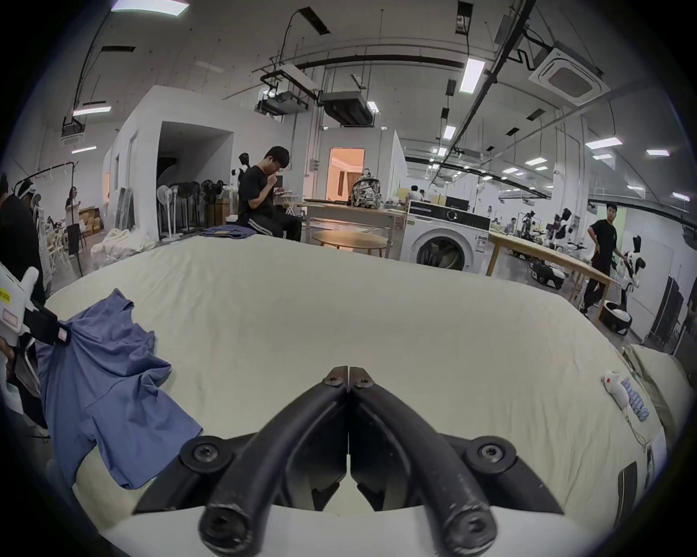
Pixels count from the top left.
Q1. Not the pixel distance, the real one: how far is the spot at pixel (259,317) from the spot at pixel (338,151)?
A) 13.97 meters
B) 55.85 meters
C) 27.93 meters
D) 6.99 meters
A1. D

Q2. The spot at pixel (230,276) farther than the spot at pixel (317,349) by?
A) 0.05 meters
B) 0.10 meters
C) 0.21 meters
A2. C

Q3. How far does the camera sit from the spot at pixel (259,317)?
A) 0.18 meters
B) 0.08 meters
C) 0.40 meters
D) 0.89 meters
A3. C

